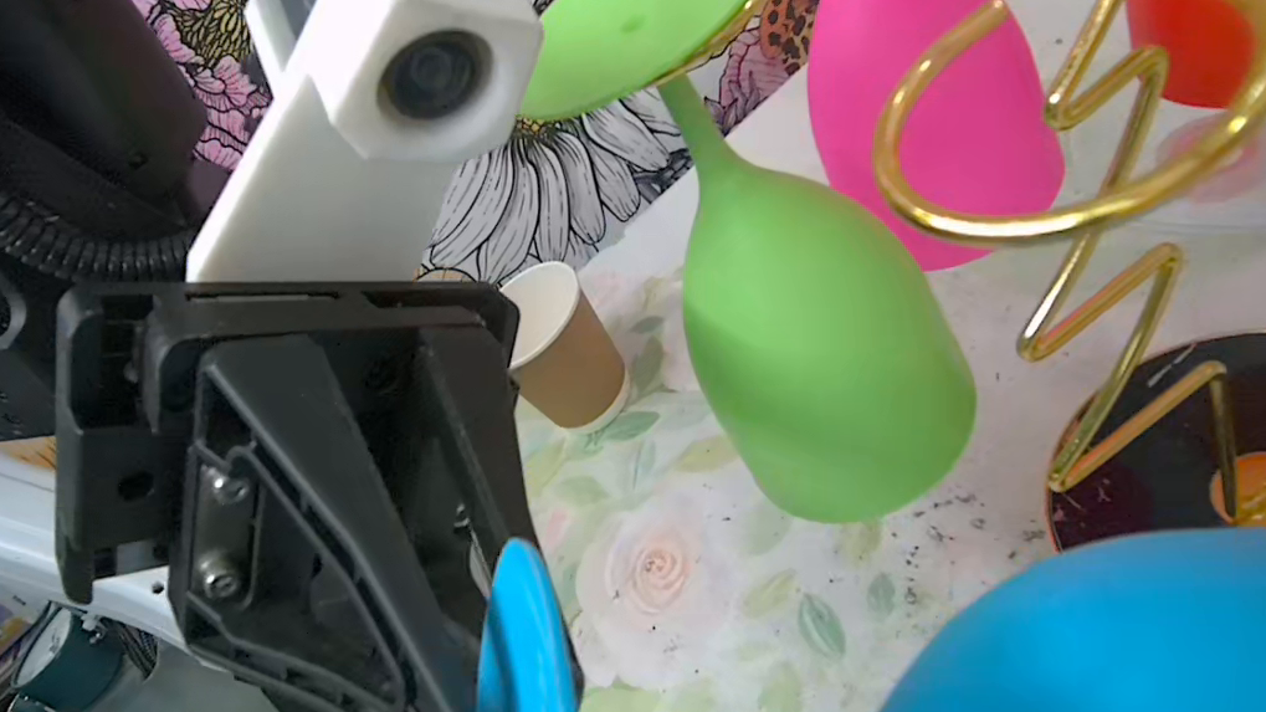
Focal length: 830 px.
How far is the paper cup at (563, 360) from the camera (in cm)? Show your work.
Actual span ≈ 11.3 cm
Opposite edges: (517, 275), (599, 425)
Apparent span = √((599 − 517)² + (425 − 275)²) = 171 px
Depth = focal length × actual span ÷ apparent span = 830 × 11.3 ÷ 171 = 54.8 cm
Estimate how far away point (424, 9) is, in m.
0.131
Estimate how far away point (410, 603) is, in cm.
13.5
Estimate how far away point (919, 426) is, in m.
0.254
